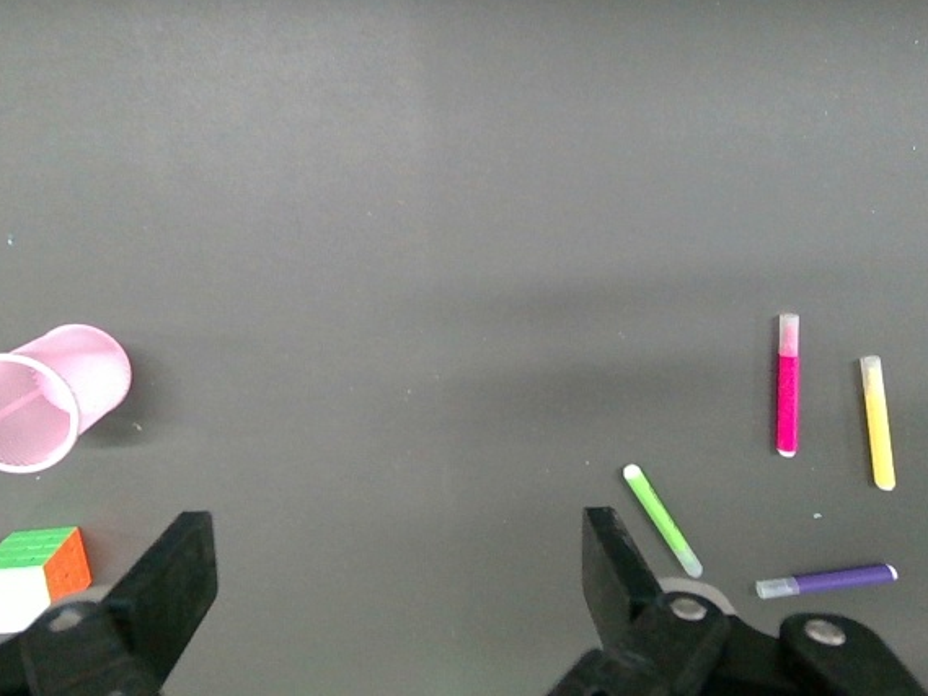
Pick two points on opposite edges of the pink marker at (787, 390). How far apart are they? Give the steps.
Real size ≈ 13.4 cm
Edges: (787, 313), (787, 457)
Apparent size = 457 − 313 = 144 px
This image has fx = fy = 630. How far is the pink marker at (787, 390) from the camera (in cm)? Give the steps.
Depth = focal length × real size / apparent size = 630 × 13.4 / 144 = 58.6 cm
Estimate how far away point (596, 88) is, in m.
0.495
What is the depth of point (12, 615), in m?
0.518
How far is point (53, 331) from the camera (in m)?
0.521
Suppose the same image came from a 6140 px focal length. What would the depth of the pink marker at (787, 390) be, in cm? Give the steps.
Depth = focal length × real size / apparent size = 6140 × 13.4 / 144 = 571.4 cm
